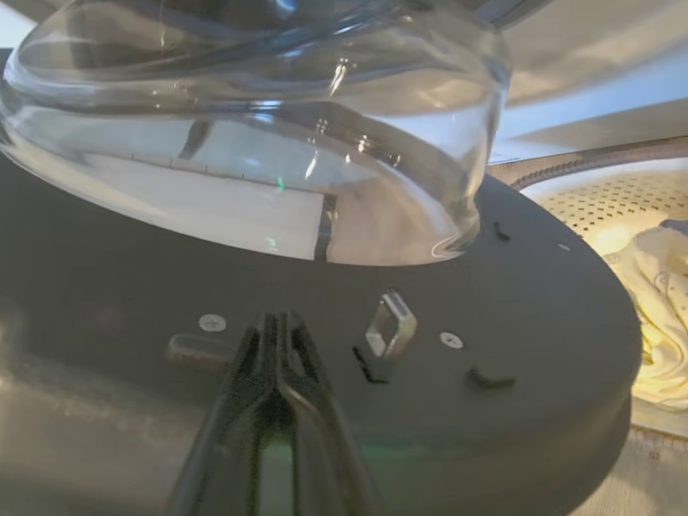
1. Does the point at 673,391 sit beyond the 50 cm mark from the camera?
a) No b) Yes
a
2. Checking: how far is the point at 653,167 from my camera right now?
a) 88.0 cm b) 188.7 cm c) 19.1 cm d) 41.0 cm
d
3. Estimate the distance that separates the point at 599,25 and the point at 659,85.
a) 1.0 cm b) 4.1 cm c) 2.0 cm d) 8.1 cm
d
4. Taking depth into account, what's the distance between the point at 673,391 and the point at 653,167?
a) 19.6 cm b) 2.7 cm c) 5.2 cm d) 10.1 cm
a
5. distance from camera to the point at 599,25?
a) 60.9 cm b) 14.8 cm c) 30.0 cm d) 123.7 cm
c
6. Which is nearer to the camera, would you say: the point at 659,48 or the point at 681,189?
a) the point at 659,48 b) the point at 681,189
a
7. Using depth, how far is the point at 659,48 from the point at 681,189?
a) 16.3 cm b) 50.6 cm c) 89.1 cm d) 28.7 cm
a
